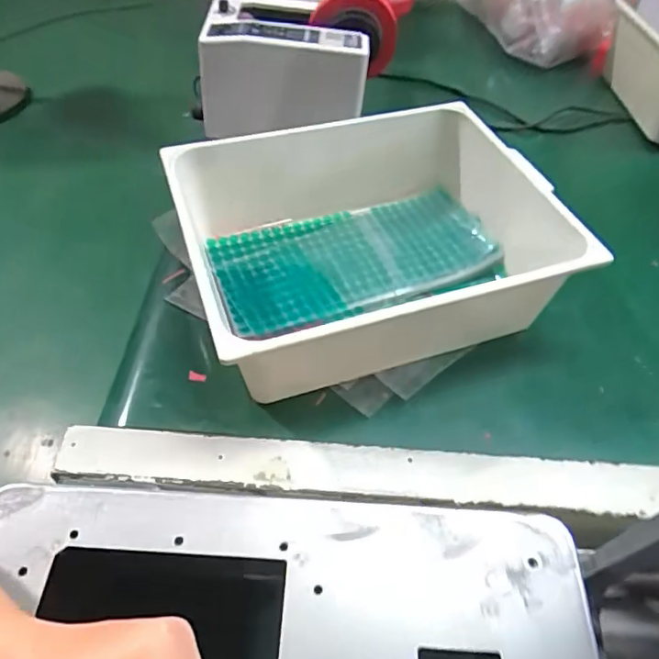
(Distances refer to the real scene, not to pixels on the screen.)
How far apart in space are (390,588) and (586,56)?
1026 millimetres

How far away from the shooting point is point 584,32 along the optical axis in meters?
0.927

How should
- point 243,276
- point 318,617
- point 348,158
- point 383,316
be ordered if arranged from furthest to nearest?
1. point 348,158
2. point 243,276
3. point 383,316
4. point 318,617

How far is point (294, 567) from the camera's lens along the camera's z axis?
29.8 centimetres

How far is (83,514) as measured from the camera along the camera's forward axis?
12.26 inches

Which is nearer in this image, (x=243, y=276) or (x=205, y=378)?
(x=205, y=378)

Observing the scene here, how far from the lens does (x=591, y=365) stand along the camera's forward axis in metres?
0.551

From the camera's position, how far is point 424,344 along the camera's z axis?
0.481 m

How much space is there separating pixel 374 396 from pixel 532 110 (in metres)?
0.866

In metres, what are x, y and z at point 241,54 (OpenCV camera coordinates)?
(-0.117, -0.368, 0.715)

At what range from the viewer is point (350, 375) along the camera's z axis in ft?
1.672

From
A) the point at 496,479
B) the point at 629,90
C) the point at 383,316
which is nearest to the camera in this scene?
the point at 383,316

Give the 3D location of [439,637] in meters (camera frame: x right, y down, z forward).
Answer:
(0.057, 0.161, 0.280)

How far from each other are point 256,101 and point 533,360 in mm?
567

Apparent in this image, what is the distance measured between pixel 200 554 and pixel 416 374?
0.286m

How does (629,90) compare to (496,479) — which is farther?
(629,90)

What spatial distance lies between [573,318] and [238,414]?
36.5 cm

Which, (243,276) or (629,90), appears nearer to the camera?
(243,276)

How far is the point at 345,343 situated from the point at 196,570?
206 millimetres

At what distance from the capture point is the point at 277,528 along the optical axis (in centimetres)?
30.7

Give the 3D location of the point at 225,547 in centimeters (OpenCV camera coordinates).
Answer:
(-5.9, 12.3, 30.2)

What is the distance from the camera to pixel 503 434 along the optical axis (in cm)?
49.4

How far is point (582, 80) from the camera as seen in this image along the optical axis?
3.328 feet
